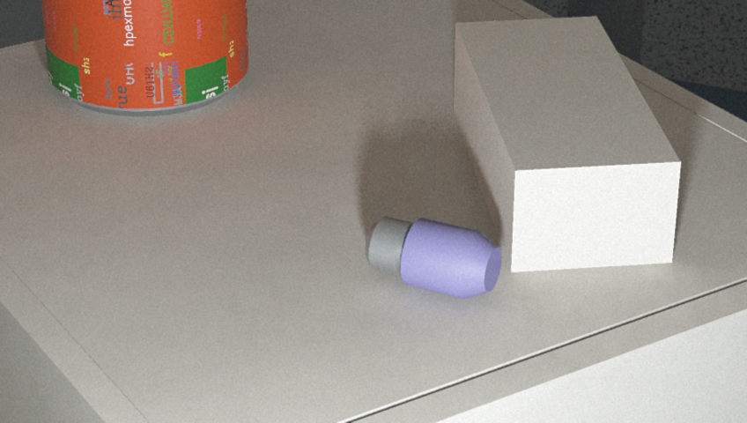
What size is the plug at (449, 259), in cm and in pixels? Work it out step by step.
Actual size ≈ 4.1 cm
Endpoints: (366, 240), (500, 271)
Apparent size = √((500 - 366)² + (271 - 240)²) = 138 px
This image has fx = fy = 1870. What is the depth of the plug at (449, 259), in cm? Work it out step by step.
Distance = focal length × actual size / apparent size = 1870 × 4.1 / 138 = 55.6 cm
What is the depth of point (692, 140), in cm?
65.2
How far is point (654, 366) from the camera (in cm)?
54.0
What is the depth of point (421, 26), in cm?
74.1
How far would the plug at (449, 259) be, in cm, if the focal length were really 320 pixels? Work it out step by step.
Distance = focal length × actual size / apparent size = 320 × 4.1 / 138 = 9.5 cm
